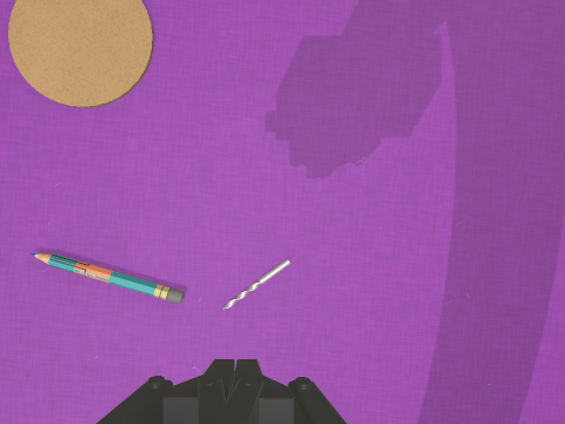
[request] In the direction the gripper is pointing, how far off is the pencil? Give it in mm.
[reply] 141 millimeters
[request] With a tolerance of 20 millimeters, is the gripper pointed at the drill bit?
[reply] Yes
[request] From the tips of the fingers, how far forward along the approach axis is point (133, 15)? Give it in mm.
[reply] 147 millimeters
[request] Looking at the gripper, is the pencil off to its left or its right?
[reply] Left
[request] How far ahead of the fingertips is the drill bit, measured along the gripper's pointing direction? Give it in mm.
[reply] 153 millimeters
